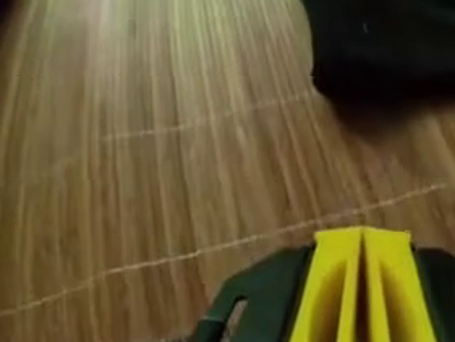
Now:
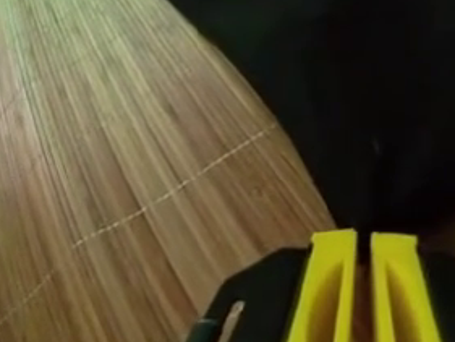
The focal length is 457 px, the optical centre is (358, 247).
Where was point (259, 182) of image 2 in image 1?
[268, 40]
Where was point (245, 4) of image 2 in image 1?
out of view
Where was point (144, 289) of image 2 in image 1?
[146, 90]
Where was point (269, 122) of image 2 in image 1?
[296, 3]
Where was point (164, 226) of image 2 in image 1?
[182, 51]
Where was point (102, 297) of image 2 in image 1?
[112, 89]
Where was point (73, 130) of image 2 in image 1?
out of view
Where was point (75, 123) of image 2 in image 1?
out of view
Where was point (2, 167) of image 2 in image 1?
out of view
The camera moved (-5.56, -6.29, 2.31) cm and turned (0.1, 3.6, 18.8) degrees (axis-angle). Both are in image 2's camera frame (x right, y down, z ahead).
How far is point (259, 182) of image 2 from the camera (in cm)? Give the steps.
Same point in image 1: (268, 40)
Lens distortion: too large to triangulate
Depth by eye ~ 22.3 cm
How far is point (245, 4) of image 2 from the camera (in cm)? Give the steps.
Same point in image 1: out of view, so can't triangulate
Depth by eye ~ 25.2 cm
